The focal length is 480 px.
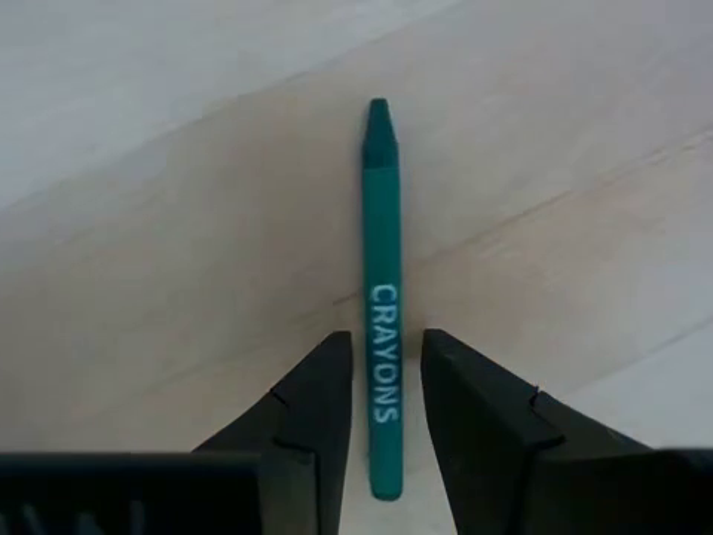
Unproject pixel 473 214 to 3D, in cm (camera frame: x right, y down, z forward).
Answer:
(2.5, -1.2, 10.7)

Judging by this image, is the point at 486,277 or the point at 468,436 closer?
the point at 468,436

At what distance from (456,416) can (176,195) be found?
0.068 m

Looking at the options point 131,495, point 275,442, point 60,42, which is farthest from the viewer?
point 60,42

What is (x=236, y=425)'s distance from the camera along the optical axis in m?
0.064

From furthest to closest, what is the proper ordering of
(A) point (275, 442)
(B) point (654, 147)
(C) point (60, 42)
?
1. (B) point (654, 147)
2. (C) point (60, 42)
3. (A) point (275, 442)

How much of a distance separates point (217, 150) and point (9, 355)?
0.203 feet

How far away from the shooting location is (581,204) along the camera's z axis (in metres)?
0.110

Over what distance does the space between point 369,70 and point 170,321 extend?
67 millimetres

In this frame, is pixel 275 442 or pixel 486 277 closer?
pixel 275 442

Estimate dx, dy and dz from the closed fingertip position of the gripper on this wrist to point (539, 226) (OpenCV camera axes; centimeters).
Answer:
(3.5, -2.9, 0.0)

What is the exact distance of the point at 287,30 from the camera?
0.308ft

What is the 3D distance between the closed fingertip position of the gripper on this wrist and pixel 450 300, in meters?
0.020

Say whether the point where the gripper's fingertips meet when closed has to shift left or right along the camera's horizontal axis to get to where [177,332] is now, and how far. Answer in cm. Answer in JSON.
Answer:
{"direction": "left", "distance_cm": 4.4}

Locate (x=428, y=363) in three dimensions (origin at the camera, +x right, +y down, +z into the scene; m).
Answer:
(0.014, 0.019, 0.096)

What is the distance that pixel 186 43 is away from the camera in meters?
0.092

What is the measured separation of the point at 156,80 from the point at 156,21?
0.011 metres

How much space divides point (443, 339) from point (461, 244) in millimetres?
22

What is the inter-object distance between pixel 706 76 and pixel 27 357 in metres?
0.159

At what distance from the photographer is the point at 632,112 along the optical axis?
0.353 feet

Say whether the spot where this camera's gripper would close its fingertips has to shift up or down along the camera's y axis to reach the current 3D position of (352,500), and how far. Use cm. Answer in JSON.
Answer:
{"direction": "down", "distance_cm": 3.7}

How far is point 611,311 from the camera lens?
117 mm

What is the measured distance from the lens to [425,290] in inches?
4.28

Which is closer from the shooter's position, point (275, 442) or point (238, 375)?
point (275, 442)

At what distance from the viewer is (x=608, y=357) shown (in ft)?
0.391

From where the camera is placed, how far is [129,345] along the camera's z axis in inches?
3.98

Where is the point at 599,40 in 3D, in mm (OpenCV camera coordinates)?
(51, -48, 103)
